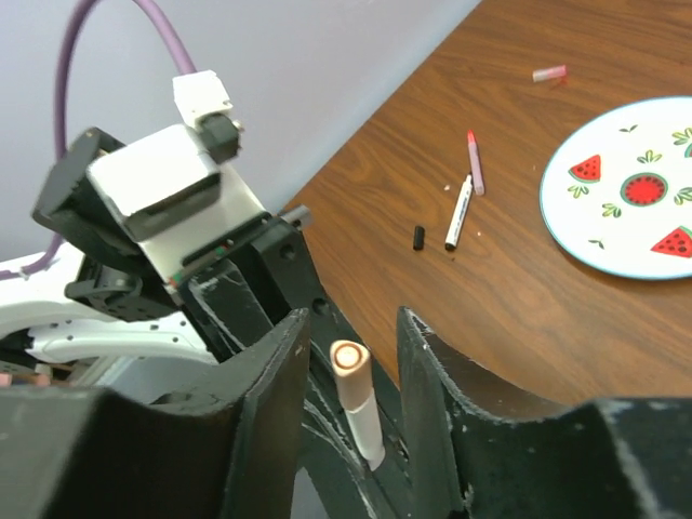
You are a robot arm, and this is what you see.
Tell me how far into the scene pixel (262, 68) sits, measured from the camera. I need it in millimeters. It's roughly 606mm from the lens.
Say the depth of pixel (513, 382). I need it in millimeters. Estimated at 423mm.
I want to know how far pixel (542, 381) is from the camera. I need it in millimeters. 410mm, roughly.
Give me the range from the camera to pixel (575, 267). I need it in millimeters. 436mm.
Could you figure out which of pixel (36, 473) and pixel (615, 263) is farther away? Pixel (615, 263), I'd say.
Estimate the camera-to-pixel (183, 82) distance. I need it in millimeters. Approximately 174mm.
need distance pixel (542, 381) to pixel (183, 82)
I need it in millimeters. Estimated: 393mm.
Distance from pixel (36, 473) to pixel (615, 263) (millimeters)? Straight line: 465mm.
